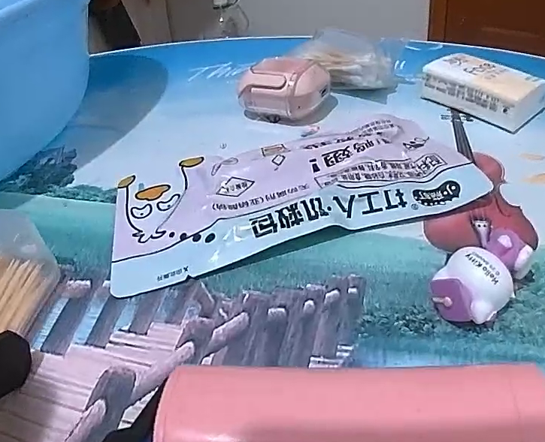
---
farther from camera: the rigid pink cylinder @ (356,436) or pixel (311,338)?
Pixel (311,338).

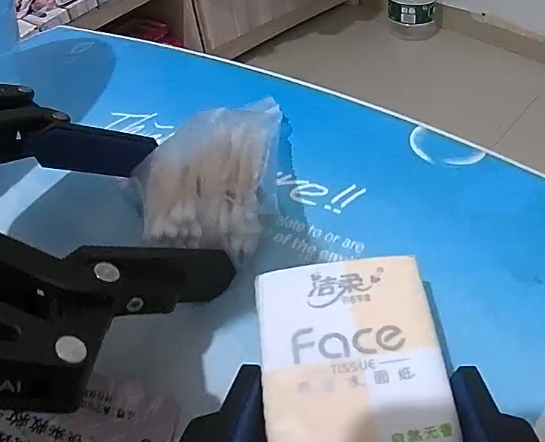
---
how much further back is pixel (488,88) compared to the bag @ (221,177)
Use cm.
About 98.8 cm.

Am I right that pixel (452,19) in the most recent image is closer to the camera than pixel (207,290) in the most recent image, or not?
Nope.

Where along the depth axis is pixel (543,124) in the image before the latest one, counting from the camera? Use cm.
About 22.7 cm.

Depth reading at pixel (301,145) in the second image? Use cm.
About 20.2 cm.

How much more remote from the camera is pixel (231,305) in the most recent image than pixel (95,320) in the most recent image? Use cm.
About 4.8 cm.

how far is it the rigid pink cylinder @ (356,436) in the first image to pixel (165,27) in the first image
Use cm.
About 182.0 cm.

